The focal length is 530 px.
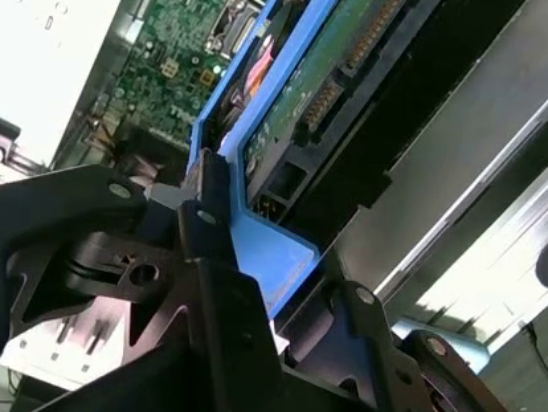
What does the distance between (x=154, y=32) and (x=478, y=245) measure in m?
0.38

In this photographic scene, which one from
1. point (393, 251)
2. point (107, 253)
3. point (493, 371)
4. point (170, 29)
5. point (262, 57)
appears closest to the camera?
point (107, 253)

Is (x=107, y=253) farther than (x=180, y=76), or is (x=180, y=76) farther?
(x=180, y=76)

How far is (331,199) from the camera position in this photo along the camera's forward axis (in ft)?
0.44

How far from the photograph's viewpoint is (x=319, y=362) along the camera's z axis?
0.12 metres

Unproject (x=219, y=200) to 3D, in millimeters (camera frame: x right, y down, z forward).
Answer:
(-14, -1, 128)

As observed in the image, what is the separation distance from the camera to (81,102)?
0.32 metres

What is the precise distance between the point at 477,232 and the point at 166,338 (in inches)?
11.58

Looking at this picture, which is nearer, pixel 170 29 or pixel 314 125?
pixel 314 125

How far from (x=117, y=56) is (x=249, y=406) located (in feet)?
1.34

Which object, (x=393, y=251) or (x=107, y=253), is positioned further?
(x=393, y=251)

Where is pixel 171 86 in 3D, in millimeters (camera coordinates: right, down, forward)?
(-87, -100, 441)

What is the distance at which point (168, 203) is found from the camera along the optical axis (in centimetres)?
11.9

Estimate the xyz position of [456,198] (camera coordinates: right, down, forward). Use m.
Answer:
(0.114, -0.004, 0.345)

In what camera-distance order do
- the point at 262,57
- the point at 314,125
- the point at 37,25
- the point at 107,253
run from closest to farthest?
the point at 107,253 → the point at 314,125 → the point at 262,57 → the point at 37,25

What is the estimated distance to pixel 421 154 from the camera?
443 millimetres

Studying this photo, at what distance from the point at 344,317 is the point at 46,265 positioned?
0.06m

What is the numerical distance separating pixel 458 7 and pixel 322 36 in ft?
0.11

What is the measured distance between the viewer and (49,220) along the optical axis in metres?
0.09

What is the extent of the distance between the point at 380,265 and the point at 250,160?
259 millimetres

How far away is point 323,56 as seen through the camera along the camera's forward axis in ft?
0.43

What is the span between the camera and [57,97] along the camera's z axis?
0.30 meters

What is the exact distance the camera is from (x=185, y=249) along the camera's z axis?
0.10m
